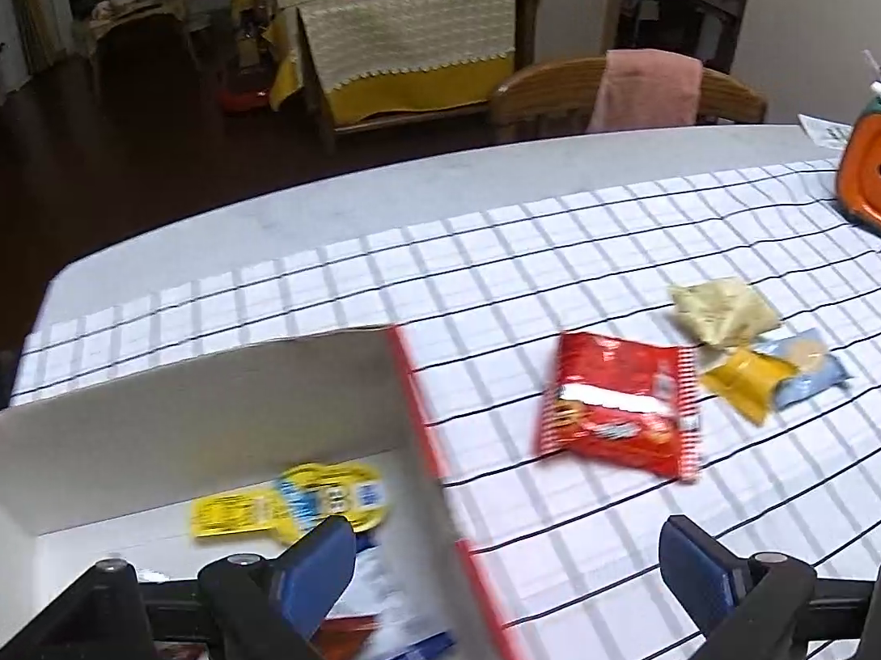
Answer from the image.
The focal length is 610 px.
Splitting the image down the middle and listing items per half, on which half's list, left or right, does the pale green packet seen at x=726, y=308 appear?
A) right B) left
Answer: A) right
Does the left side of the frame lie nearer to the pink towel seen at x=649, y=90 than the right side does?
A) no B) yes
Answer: A) no
